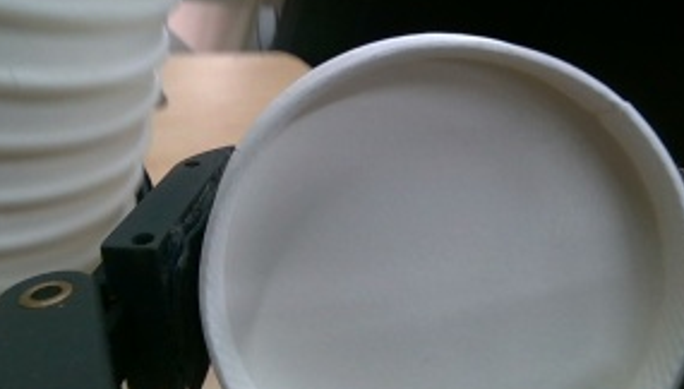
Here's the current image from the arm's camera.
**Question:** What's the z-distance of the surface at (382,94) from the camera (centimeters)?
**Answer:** Around 8.2cm.

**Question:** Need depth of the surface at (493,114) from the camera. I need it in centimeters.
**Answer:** Around 8.3cm.

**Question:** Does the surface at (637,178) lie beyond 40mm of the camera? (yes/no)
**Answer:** Yes.

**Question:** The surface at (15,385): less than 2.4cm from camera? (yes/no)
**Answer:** No.

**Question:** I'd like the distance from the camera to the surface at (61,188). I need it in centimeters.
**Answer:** Around 12.3cm.

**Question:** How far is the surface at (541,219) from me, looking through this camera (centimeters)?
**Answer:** Around 8.5cm.

